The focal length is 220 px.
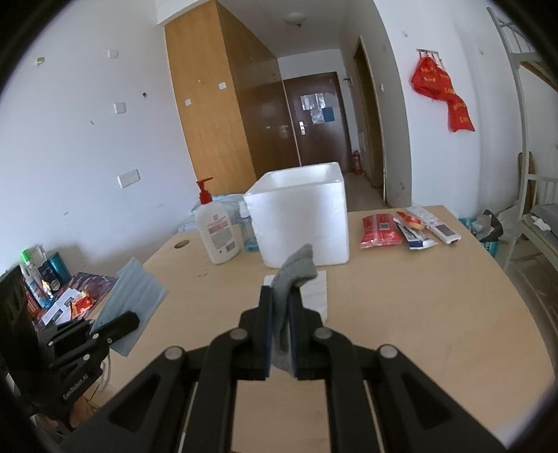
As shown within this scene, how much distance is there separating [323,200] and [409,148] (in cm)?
143.9

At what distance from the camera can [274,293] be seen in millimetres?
114

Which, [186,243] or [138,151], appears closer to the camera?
[186,243]

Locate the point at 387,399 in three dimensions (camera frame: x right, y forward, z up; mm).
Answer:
(33, 45, -51)

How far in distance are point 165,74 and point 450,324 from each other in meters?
2.30

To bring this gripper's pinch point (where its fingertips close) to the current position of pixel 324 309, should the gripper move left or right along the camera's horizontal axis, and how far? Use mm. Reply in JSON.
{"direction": "right", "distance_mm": 67}

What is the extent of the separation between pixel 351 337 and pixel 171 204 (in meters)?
1.65

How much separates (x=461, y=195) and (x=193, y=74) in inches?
98.84

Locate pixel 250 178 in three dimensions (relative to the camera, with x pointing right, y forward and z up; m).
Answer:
(-0.245, 1.770, 0.499)

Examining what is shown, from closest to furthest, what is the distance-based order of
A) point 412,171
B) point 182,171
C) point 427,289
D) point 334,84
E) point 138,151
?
1. point 427,289
2. point 138,151
3. point 412,171
4. point 182,171
5. point 334,84

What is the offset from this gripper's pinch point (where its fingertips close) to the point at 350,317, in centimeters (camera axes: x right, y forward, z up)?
(10.1, 15.4, -8.0)

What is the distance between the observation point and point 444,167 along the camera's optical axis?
122.8cm

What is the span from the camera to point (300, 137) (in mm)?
3755

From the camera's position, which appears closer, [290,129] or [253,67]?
[253,67]

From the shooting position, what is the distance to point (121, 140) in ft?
3.36

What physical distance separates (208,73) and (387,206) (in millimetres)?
2280

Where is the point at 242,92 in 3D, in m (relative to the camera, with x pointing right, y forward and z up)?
(-0.323, 1.553, 1.270)

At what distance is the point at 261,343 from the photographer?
74 mm

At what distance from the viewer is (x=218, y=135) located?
1620mm

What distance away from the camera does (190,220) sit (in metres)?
1.63

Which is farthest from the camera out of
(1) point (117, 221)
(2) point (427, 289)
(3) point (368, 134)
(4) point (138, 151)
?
(3) point (368, 134)

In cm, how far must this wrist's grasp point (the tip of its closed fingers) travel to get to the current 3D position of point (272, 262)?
29.6

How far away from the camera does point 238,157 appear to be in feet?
5.56

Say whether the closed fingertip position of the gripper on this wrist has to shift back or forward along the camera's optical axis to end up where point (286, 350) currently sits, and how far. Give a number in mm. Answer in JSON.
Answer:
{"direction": "back", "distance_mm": 19}

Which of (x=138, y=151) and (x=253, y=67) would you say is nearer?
(x=138, y=151)

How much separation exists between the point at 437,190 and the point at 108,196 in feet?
7.62

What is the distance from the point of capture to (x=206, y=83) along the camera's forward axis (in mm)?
1387
